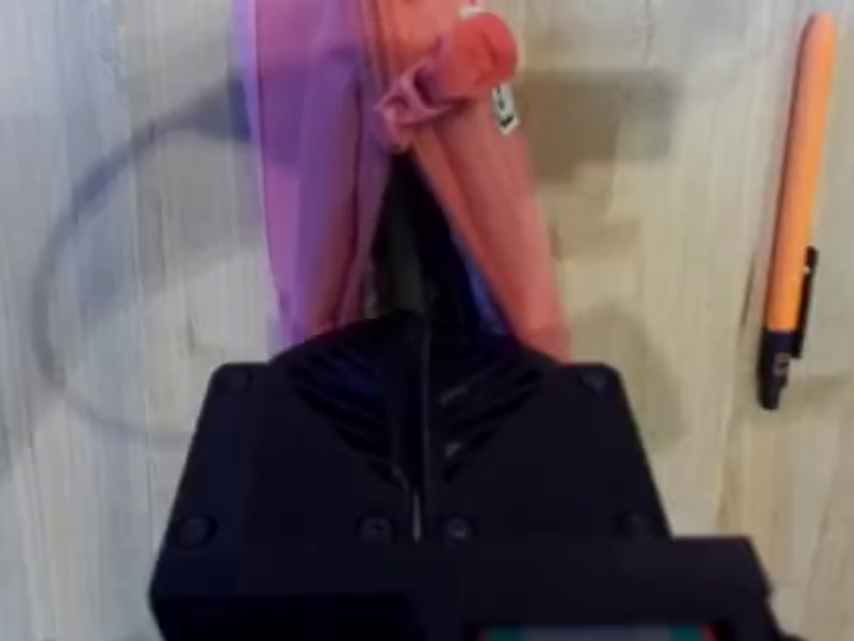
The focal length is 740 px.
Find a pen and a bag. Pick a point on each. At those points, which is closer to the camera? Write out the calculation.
Pen: at (796, 198), depth ≈ 26.6 cm
Bag: at (359, 138), depth ≈ 18.0 cm
Comparison: 18.0 < 26.6
Answer: bag
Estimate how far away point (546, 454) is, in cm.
14.3
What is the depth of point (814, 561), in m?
0.315
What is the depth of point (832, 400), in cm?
29.5
